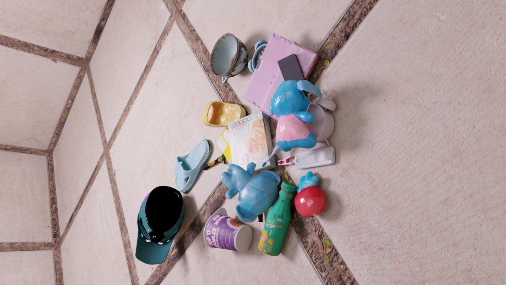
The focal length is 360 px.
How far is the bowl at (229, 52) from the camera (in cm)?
131.6
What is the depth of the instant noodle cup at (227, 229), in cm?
117.1
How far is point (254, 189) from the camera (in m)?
1.034
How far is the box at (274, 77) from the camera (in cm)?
111.3
